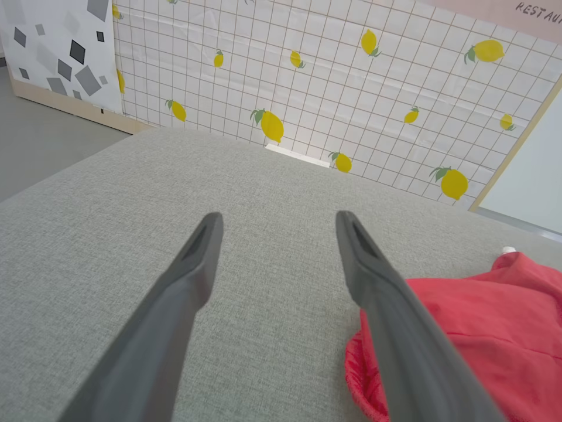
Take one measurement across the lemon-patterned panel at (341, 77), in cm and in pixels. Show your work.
Physical span: about 120.1 cm
Endpoints: (122, 18), (525, 127)
Span in the image = sqrt((525 - 122)^2 + (127 - 18)^2) = 417 px
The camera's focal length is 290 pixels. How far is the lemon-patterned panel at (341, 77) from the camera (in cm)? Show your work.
Distance from the camera = focal length * physical span / span in the image = 290 * 120.1 / 417 = 83.5 cm
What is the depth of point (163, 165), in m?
0.347
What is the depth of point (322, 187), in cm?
36.7
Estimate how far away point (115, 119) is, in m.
1.095
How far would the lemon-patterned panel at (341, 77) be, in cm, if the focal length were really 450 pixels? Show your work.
Distance from the camera = focal length * physical span / span in the image = 450 * 120.1 / 417 = 129.6 cm
